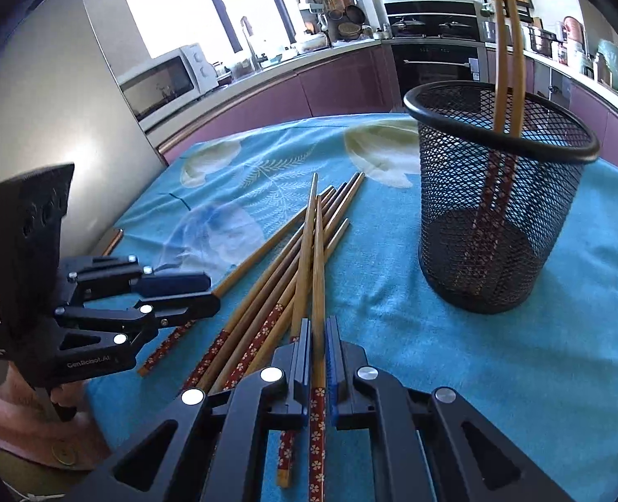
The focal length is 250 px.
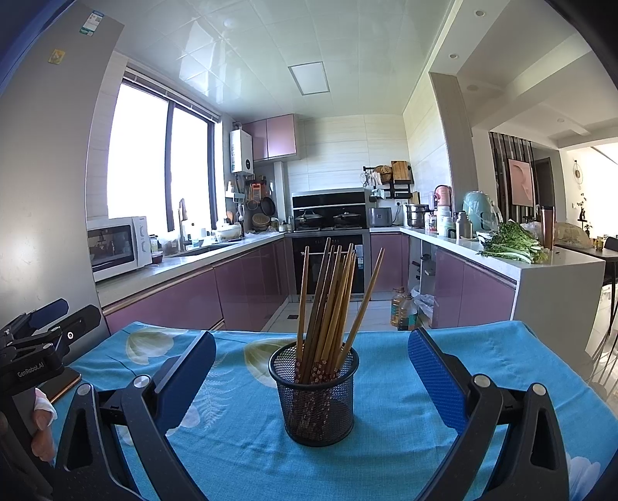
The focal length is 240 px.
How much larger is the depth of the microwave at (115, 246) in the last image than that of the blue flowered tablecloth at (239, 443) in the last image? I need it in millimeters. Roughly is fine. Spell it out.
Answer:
Five hundred thirty-five millimetres
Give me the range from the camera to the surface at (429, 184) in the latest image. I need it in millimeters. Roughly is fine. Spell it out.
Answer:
Two thousand thirty-four millimetres
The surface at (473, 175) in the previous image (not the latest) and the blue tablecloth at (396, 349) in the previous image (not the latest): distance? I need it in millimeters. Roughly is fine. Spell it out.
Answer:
Eighty-six millimetres
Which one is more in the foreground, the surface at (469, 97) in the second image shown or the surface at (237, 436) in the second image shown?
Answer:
The surface at (237, 436) in the second image shown
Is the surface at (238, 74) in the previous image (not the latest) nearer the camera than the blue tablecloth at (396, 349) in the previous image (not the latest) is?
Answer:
No
